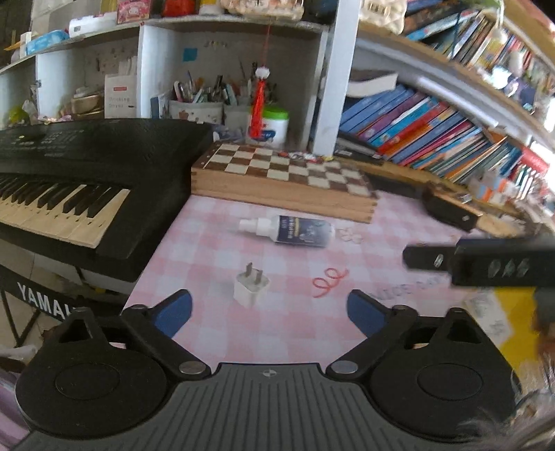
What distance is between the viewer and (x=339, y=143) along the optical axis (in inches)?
19.67

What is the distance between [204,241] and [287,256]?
10.0 cm

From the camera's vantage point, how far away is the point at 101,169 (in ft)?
1.161

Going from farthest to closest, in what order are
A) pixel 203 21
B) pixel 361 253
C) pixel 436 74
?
pixel 436 74
pixel 203 21
pixel 361 253

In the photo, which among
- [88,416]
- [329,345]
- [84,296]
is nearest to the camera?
[88,416]

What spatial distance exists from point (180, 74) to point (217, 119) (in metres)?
0.218

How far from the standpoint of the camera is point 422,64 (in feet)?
1.420

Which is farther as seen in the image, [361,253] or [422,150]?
[422,150]

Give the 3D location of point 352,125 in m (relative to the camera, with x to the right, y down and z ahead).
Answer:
(0.188, -0.234, 0.520)

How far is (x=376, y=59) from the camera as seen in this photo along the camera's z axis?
526mm

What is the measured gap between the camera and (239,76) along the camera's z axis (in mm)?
614

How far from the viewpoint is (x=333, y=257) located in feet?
1.034

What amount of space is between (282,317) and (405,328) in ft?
0.559

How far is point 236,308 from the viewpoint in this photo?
0.237 metres

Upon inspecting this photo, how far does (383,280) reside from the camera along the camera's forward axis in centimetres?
29.3

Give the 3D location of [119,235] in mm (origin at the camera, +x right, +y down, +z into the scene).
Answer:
(-175, 5, 272)

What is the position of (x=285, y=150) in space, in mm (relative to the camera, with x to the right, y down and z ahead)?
(33, -150, 469)

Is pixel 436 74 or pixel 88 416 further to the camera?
pixel 436 74

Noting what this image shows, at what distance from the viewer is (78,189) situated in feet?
1.080

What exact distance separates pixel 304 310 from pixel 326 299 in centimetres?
3.0

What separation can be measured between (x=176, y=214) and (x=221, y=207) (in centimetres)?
6.7

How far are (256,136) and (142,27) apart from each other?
14.67 inches

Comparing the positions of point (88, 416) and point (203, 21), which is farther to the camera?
point (203, 21)
